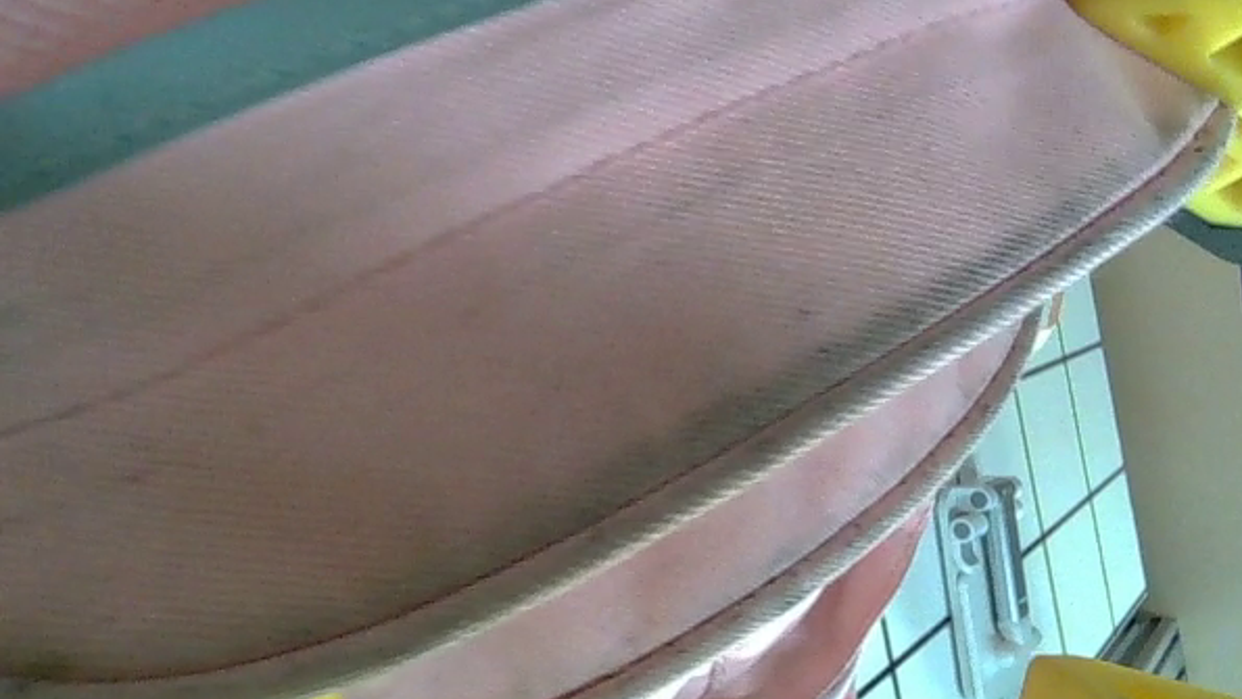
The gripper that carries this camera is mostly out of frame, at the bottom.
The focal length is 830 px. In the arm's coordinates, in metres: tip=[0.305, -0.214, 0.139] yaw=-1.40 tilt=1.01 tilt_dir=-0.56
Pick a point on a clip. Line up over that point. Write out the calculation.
Clip: at (986, 591)
Where the gripper would land: (244, 640)
Offset right in the image ≈ 0.350 m
Offset up in the image ≈ 0.008 m
Image right, in the arm's axes = (cos(yaw), sin(yaw)) = (cos(-1.40), sin(-1.40)) = (0.170, -0.985)
Image up, in the arm's axes = (-sin(yaw), cos(yaw)) = (0.985, 0.170)
Move = offset right × image right + offset up × image up = 0.350 × (0.170, -0.985) + 0.008 × (0.985, 0.170) = (0.067, -0.343) m
Target = tip + move = (0.305, -0.214) + (0.067, -0.343) = (0.372, -0.557) m
Length of the move = √(0.067² + (-0.343)²) = 0.349 m
Lined up already (within 0.02 m)? 0.349 ≥ 0.02, so no
